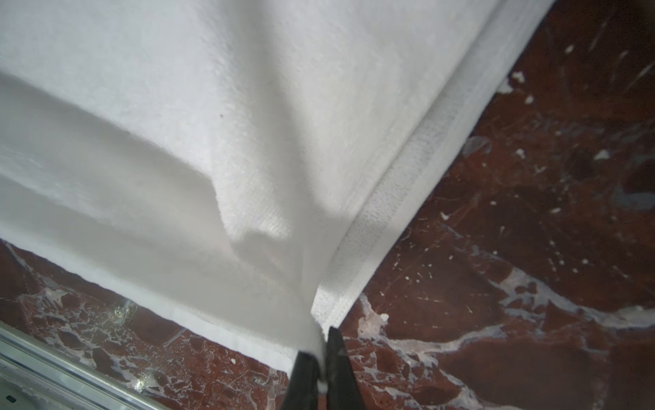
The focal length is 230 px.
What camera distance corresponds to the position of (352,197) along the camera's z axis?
11.3cm

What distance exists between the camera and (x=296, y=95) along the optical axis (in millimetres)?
95

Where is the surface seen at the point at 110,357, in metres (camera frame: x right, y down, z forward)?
(-0.179, 0.121, 0.197)

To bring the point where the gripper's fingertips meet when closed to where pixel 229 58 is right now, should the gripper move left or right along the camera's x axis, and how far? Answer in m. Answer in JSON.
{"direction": "left", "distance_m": 0.034}

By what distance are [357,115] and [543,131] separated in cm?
7.6

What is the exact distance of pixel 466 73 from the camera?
3.58 inches

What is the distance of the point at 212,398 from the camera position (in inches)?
7.57

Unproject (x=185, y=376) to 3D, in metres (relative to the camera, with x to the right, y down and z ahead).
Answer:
(-0.110, 0.131, 0.189)

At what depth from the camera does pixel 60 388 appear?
229 millimetres

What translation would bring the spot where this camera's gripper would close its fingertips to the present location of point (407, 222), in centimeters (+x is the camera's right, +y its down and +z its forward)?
(4.5, -4.3, 2.1)

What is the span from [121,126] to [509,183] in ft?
0.60

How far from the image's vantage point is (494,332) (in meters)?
0.13

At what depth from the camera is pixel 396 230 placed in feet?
0.38

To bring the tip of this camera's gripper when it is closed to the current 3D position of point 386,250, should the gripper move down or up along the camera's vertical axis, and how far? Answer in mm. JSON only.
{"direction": "up", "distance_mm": 28}

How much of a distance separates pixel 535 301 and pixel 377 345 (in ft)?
0.28

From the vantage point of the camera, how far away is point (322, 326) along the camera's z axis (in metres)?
0.14

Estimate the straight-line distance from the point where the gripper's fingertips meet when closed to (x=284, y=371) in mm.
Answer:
96

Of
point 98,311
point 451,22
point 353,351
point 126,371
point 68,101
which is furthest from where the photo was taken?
point 126,371

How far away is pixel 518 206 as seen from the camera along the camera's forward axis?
0.345 feet

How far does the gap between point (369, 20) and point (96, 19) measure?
0.11m

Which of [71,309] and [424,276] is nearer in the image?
[424,276]

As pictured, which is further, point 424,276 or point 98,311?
point 98,311

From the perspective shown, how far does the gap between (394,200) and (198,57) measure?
0.10 meters

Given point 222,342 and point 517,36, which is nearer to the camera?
point 517,36

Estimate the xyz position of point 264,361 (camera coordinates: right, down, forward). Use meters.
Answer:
(-0.039, 0.105, 0.166)

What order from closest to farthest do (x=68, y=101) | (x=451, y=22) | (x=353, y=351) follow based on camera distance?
1. (x=451, y=22)
2. (x=68, y=101)
3. (x=353, y=351)

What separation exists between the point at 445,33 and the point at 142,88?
128mm
